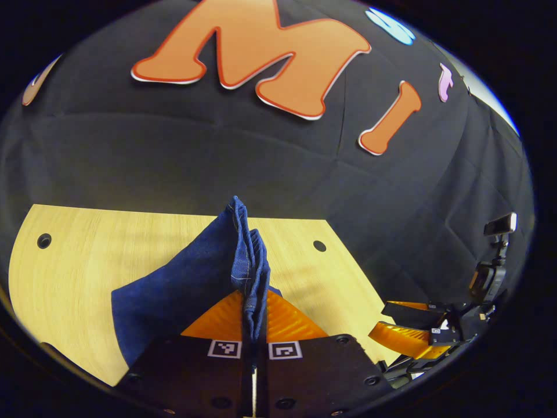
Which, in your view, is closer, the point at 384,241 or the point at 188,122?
the point at 188,122

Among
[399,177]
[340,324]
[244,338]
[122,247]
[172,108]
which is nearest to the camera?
[244,338]

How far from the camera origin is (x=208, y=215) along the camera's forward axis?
20.89 inches

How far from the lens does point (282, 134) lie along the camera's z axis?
0.353m

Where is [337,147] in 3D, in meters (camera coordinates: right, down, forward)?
(0.150, -0.171, 0.424)

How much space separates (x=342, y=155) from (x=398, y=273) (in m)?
0.763

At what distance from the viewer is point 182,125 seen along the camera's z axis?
0.263 metres

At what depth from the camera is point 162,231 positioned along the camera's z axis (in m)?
0.411

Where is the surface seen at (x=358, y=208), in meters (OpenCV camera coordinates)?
(0.346, -0.003, 0.746)

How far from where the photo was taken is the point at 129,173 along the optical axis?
0.985 feet

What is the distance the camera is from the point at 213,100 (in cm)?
24.7

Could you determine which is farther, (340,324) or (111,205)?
(340,324)

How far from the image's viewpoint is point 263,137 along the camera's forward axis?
1.137ft

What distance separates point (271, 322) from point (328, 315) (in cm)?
47.1

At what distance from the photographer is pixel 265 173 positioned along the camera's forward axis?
0.438 metres

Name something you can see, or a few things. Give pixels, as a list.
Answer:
- jeans [209, 273]
- bench [75, 255]

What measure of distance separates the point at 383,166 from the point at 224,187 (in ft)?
1.681

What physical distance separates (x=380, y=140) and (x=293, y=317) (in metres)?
0.525
